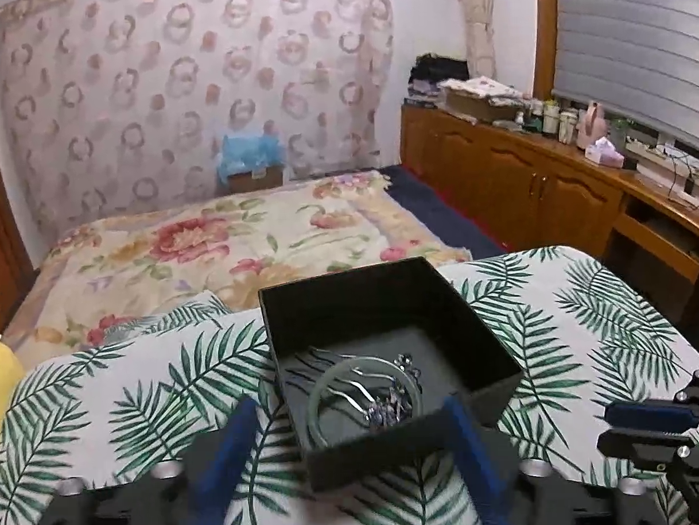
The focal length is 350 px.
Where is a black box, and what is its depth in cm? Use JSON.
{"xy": [385, 311], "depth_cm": 27.6}
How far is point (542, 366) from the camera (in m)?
0.25
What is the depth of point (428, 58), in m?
1.69
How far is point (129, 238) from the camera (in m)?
1.01
